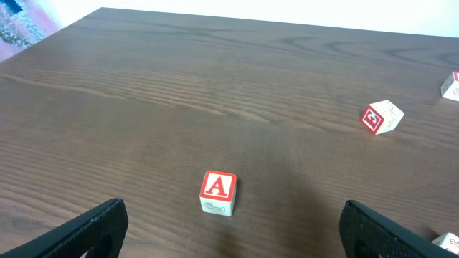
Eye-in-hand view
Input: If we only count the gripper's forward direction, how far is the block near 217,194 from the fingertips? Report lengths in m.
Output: 0.095 m
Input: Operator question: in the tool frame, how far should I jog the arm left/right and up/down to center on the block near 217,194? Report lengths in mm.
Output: 12 mm left / 75 mm down
